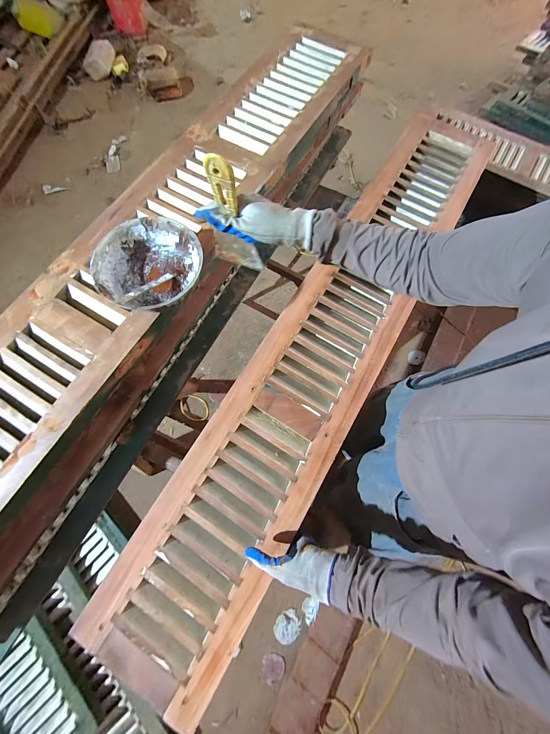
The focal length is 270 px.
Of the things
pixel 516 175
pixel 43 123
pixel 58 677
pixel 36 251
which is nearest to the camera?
pixel 58 677

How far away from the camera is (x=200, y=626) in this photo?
522mm

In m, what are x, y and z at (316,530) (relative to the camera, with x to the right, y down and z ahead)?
(0.093, 0.359, 0.602)

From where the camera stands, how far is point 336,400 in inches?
24.12

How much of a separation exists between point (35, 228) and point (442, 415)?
233.8 cm

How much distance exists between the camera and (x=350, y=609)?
379mm

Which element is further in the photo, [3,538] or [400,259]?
[3,538]

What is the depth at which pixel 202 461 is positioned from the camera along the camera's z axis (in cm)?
58.2

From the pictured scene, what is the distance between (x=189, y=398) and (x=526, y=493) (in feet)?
4.313

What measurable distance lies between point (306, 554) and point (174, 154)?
0.950 meters

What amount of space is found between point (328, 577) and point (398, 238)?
0.507 meters

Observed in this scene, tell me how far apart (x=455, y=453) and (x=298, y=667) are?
4.193ft

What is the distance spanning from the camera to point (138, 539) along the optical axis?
548mm

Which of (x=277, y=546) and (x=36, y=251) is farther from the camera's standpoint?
(x=36, y=251)

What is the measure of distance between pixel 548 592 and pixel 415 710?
55.09 inches

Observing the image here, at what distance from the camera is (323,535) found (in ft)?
1.946

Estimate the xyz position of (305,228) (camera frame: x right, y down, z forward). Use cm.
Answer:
(4.4, -19.5, 36.1)

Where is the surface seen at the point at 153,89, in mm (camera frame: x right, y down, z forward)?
(-881, -2024, 1862)

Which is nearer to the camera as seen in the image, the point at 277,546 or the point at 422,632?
the point at 422,632

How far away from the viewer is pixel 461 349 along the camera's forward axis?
1.343 meters

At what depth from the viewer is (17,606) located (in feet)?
1.887

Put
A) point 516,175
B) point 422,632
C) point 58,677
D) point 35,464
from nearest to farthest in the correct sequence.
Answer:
point 422,632 < point 35,464 < point 58,677 < point 516,175

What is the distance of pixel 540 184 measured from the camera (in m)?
1.240
